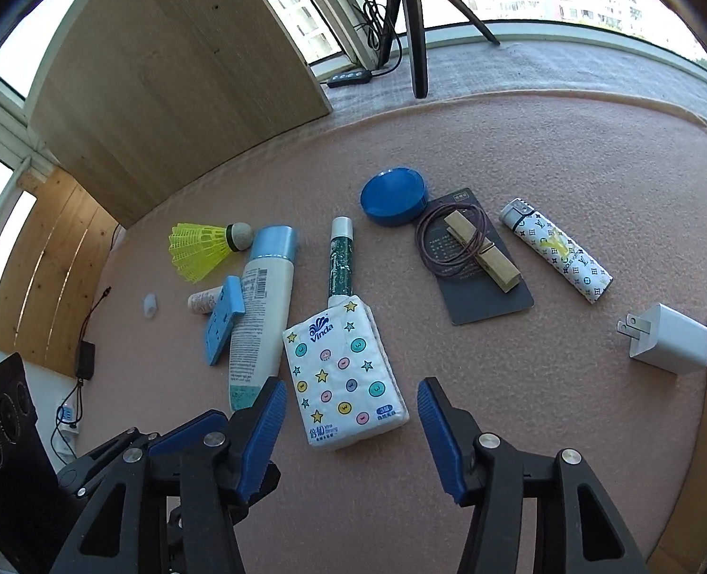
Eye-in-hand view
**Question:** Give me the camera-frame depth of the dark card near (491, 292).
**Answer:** 15.6 centimeters.

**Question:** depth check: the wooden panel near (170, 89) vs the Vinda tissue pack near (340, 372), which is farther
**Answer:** The wooden panel.

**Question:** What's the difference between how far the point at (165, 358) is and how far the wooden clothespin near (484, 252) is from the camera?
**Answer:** 10.9 centimeters.

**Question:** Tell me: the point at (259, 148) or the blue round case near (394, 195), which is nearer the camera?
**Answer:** The blue round case near (394, 195).

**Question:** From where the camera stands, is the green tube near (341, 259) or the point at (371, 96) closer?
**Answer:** The green tube near (341, 259).

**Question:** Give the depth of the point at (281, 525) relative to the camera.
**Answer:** 14.5 centimeters.

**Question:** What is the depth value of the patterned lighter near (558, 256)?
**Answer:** 13.8 centimeters.

